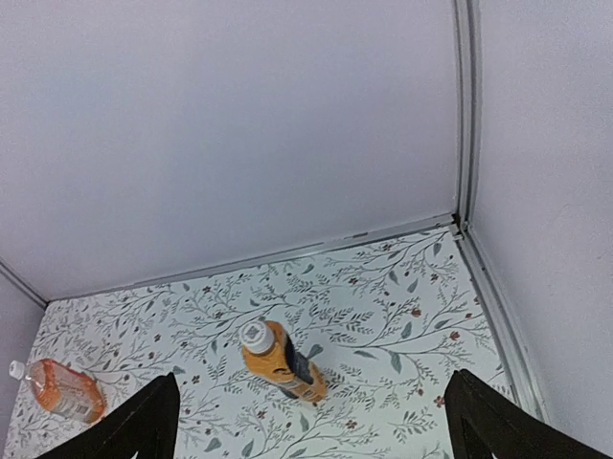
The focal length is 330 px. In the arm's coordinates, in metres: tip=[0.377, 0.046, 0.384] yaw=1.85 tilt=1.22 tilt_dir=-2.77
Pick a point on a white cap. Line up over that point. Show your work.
White cap: at (256, 335)
Where the gripper would land: (384, 455)
Gap right in the picture ≈ -0.095 m
Gap up in the picture ≈ 0.107 m
Picture right, in the arm's axes = (cos(yaw), sin(yaw)) = (cos(1.85), sin(1.85)) = (-0.276, 0.961)
Picture up, in the arm's axes = (-sin(yaw), cos(yaw)) = (-0.961, -0.276)
Move = gap right × picture right + gap up × picture up = -0.095 × (-0.276, 0.961) + 0.107 × (-0.961, -0.276) = (-0.077, -0.121) m
Goal = tip + move = (0.377, 0.046) + (-0.077, -0.121) = (0.300, -0.075) m
Length of the move = √((-0.077)² + (-0.121)²) = 0.143 m
Already lined up (within 0.02 m)? 0.143 ≥ 0.02, so no
